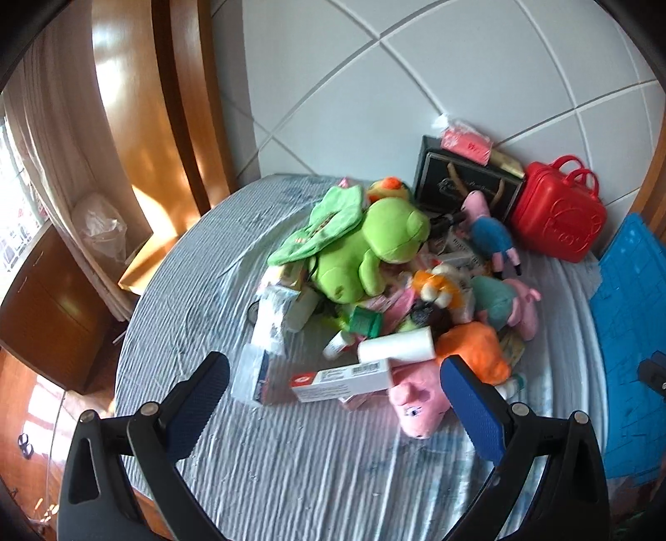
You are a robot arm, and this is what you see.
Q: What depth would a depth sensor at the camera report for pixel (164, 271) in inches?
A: About 20.0in
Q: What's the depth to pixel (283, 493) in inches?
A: About 10.3in
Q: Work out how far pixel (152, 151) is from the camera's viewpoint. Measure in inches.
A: About 22.9in
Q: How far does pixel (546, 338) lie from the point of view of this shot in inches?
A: About 15.5in
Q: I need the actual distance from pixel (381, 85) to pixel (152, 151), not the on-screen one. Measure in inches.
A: About 27.7in
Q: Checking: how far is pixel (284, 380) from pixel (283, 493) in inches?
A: About 7.1in
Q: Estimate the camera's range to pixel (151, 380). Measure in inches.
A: About 13.8in
